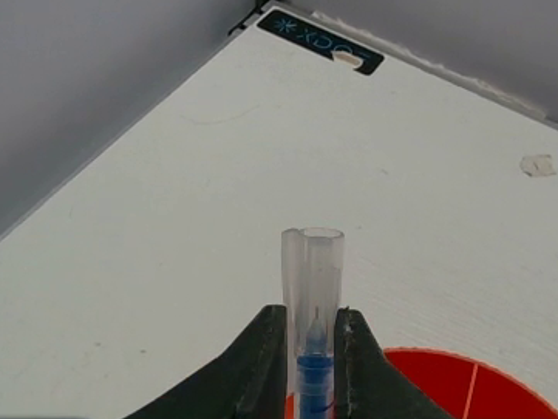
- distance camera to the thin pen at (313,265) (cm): 15
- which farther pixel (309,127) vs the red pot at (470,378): pixel (309,127)
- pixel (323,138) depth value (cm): 46
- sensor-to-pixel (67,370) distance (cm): 33
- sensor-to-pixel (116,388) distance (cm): 32
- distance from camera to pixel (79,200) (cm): 40
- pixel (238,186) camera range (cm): 42
